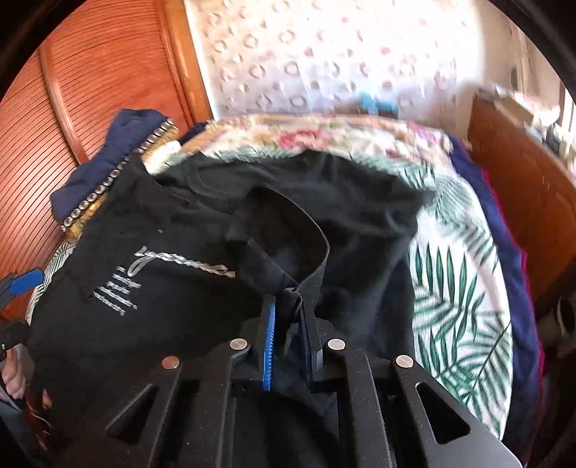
Find the depth of the bed at (449, 287). In centimeters, please. Answer: 13.5 centimetres
the depth at point (257, 436)? In centimeters, please. Answer: 9.0 centimetres
How far away from the viewer does point (457, 104) sit? In centimeters, please. Answer: 114.6 centimetres
need distance point (465, 299) to the bed at (449, 287)
In centimeters, please. Answer: 1.7 centimetres
Point (298, 79) or point (450, 320): which one is farther away from the camera? Answer: point (298, 79)
